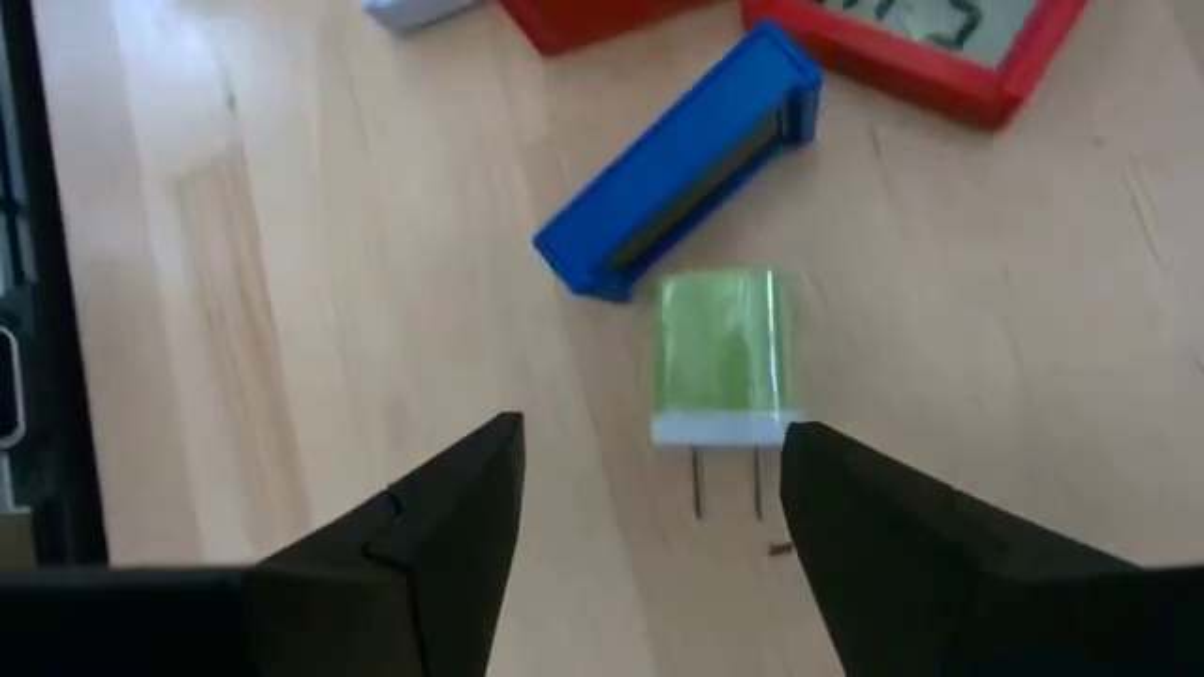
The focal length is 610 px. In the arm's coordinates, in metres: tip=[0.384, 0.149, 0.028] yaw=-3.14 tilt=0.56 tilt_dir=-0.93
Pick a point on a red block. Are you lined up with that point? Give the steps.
Red block: pixel (570, 29)
Where the gripper would land: (672, 433)
Error right in the image: about -0.030 m
Error up in the image: about 0.099 m
Image right, in the arm's axes = (cos(yaw), sin(yaw)) = (cos(-3.14), sin(-3.14)) = (-1.000, -0.002)
Image up, in the arm's axes = (-sin(yaw), cos(yaw)) = (0.002, -1.000)
Move = error right * image right + error up * image up = -0.030 * (-1.000, -0.002) + 0.099 * (0.002, -1.000) = (0.030, -0.099) m
Target = tip + move = (0.384, 0.149) + (0.030, -0.099) = (0.414, 0.050) m
Length of the move = sqrt(0.030^2 + (-0.099)^2) = 0.103 m
Lined up (within 0.02 m)? 0.103 >= 0.02, so no
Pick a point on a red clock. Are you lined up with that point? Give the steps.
Red clock: pixel (954, 53)
Where the gripper would land: (672, 433)
Error right in the image: about 0.056 m
Error up in the image: about 0.079 m
Image right, in the arm's axes = (cos(yaw), sin(yaw)) = (cos(-3.14), sin(-3.14)) = (-1.000, -0.002)
Image up, in the arm's axes = (-sin(yaw), cos(yaw)) = (0.002, -1.000)
Move = error right * image right + error up * image up = 0.056 * (-1.000, -0.002) + 0.079 * (0.002, -1.000) = (-0.056, -0.079) m
Target = tip + move = (0.384, 0.149) + (-0.056, -0.079) = (0.328, 0.070) m
Length of the move = sqrt((-0.056)^2 + (-0.079)^2) = 0.097 m
Lined up (within 0.02 m)? 0.097 >= 0.02, so no
